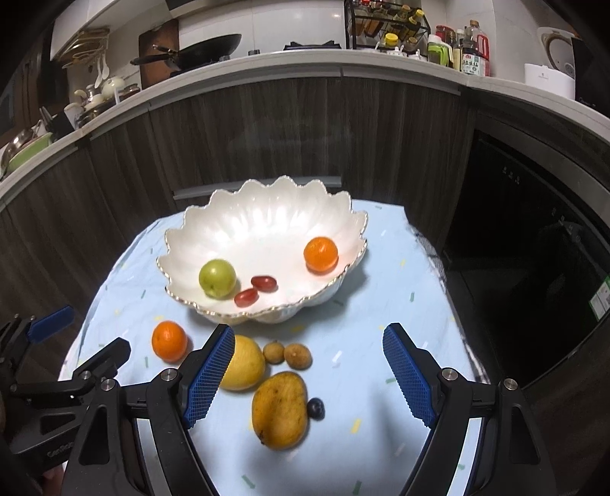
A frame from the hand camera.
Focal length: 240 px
the depth at the surface at <151, 332>, in inches? Answer: Roughly 9.8 inches.
the depth at the surface at <218, 311>, in inches? Answer: Roughly 10.3 inches.
the depth at the surface at <412, 328>, in inches? Answer: Roughly 9.4 inches.
the depth at the surface at <370, 405>, in inches? Answer: Roughly 7.3 inches.
the depth at the surface at <150, 115>, in inches? Answer: Roughly 19.5 inches.
the depth at the surface at <120, 181>, in inches? Answer: Roughly 25.4 inches.
distance from camera to the surface at <120, 158>, in inches? Answer: Roughly 22.9 inches.
What's the 3D distance the surface at <412, 328> to the surface at <151, 332>, in inches? Answer: Roughly 12.7 inches.
